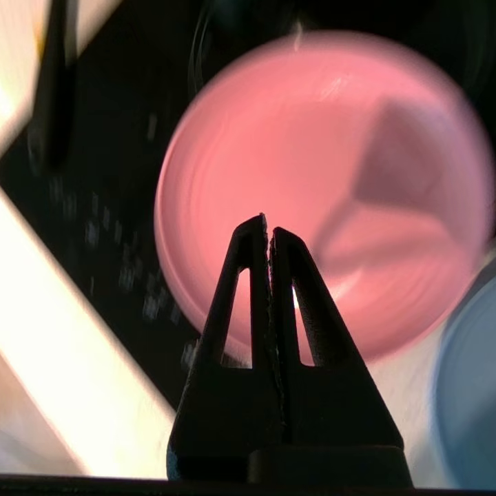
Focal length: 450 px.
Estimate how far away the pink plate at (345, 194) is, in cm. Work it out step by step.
Actual size ≈ 20.2 cm
Opposite edges: (163, 162), (494, 220)
Size in the image = √((494 - 163)² + (220 - 162)²) = 336 px
Distance from the camera = focal length · actual size / size in the image = 450 · 20.2 / 336 = 27.1 cm
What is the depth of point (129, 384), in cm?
35.6
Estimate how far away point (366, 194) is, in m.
0.279
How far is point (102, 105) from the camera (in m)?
0.343
